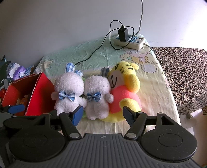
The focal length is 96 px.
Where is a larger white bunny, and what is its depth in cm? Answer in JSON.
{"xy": [68, 90], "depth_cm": 21.1}
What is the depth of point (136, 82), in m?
0.221
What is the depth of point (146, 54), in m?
0.409
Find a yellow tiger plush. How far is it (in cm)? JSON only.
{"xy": [126, 87], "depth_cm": 23.2}
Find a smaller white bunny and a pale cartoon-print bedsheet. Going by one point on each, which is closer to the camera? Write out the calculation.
Smaller white bunny: pixel (97, 98), depth ≈ 23.2 cm
Pale cartoon-print bedsheet: pixel (152, 82), depth ≈ 31.1 cm
Depths: 23.2 < 31.1
Closer: smaller white bunny
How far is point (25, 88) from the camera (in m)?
0.350
